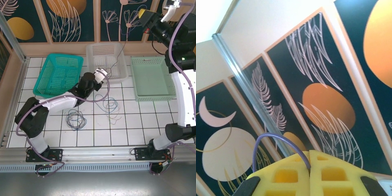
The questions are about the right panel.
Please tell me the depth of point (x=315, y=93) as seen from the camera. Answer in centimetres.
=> 60.8 centimetres
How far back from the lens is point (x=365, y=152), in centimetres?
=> 58.8 centimetres
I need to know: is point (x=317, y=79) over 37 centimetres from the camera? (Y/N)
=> Y
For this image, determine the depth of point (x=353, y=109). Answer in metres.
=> 0.526 metres
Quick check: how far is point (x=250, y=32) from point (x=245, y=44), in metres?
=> 0.084 metres
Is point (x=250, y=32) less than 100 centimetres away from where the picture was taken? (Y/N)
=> Y
